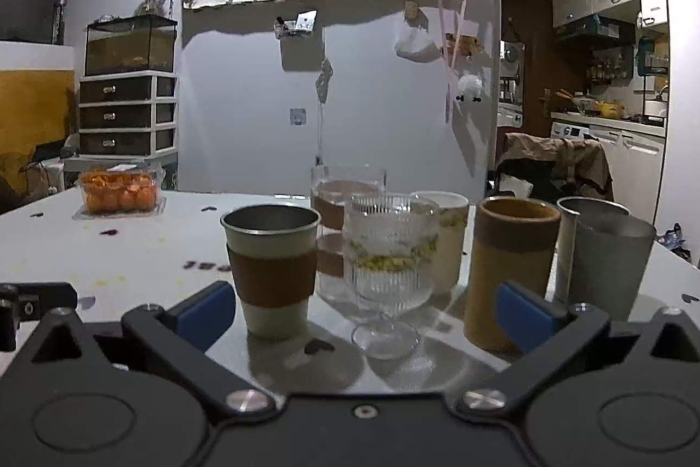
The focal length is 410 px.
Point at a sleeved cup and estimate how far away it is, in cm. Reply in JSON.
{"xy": [273, 269], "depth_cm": 30.5}
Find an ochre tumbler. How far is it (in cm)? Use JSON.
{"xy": [512, 269], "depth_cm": 29.5}
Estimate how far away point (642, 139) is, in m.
1.900
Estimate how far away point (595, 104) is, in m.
2.723
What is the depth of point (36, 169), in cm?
107.8
